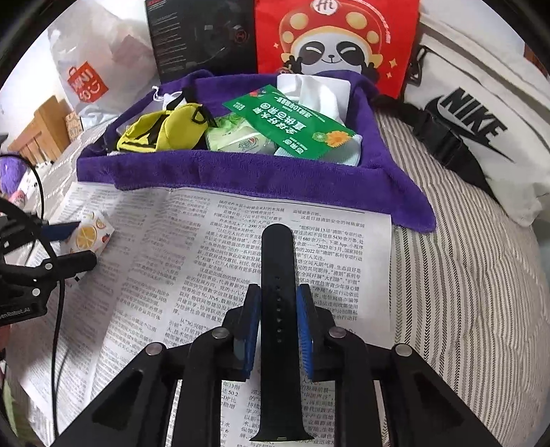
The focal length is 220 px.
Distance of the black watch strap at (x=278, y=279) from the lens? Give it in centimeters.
12.3 centimeters
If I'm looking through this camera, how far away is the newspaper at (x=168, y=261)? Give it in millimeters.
135 millimeters
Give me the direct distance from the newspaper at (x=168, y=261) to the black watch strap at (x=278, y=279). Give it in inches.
3.0 inches
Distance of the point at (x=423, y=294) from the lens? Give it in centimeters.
11.6 centimeters
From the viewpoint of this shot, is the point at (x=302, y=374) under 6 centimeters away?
No
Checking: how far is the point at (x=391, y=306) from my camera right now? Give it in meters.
0.113 meters
